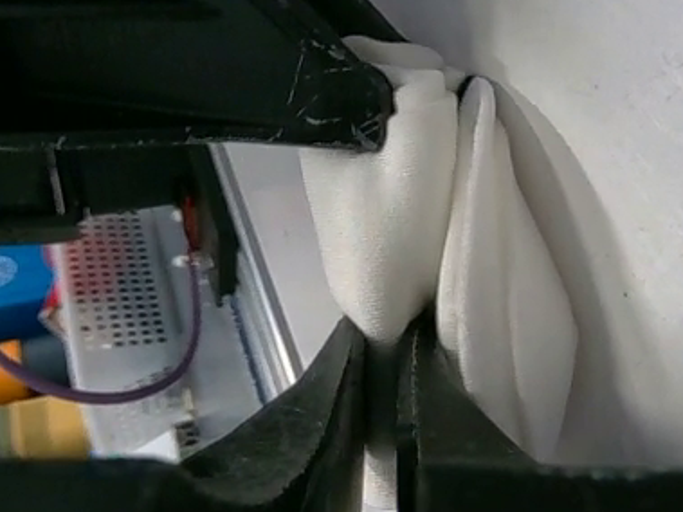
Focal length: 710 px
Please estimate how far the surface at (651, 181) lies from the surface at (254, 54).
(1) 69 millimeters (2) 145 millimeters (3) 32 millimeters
1
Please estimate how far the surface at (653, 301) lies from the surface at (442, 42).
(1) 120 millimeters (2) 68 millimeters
2
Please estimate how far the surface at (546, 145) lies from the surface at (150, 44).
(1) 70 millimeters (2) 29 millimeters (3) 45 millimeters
1
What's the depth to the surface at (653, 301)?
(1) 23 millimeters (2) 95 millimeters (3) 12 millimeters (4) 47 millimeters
2
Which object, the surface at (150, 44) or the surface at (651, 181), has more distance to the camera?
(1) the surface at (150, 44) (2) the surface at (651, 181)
1
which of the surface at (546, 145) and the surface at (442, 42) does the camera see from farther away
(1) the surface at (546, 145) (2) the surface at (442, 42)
2
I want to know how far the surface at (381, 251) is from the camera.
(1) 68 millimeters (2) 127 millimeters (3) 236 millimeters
2
